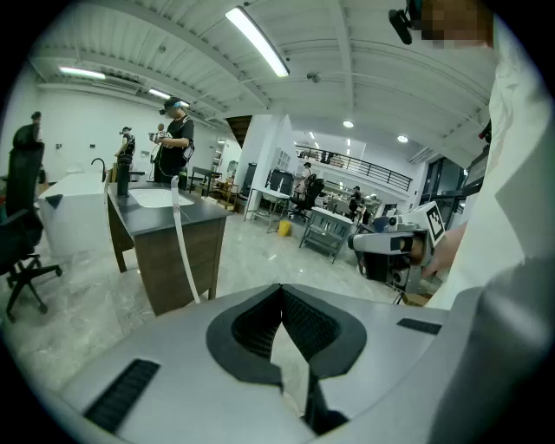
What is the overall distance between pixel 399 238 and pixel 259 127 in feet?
13.082

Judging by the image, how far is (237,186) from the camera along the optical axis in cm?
315.0

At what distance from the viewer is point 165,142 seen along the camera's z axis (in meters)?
1.007

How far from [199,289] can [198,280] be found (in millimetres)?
80

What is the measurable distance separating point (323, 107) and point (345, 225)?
2.437 metres

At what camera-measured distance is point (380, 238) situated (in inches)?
6.43

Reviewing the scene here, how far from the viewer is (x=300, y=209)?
327.0 cm

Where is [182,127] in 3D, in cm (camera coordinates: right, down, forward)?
(-104.8, -102.3, 107.1)

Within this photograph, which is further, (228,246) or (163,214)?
(228,246)

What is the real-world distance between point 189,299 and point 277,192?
2455 mm

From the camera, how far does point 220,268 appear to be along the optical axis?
1.281 metres

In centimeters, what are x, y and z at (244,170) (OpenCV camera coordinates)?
(-89.4, -136.5, 335.5)

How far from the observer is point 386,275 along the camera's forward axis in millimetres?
191

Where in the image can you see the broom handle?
[184, 252]

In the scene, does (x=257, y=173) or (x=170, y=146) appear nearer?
(x=170, y=146)

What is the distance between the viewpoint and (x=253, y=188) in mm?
2705

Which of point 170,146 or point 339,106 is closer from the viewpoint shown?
point 170,146

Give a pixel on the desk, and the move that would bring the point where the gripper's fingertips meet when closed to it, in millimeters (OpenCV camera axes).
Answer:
(166,261), offset (-461, 111, 315)

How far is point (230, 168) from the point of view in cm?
425.1
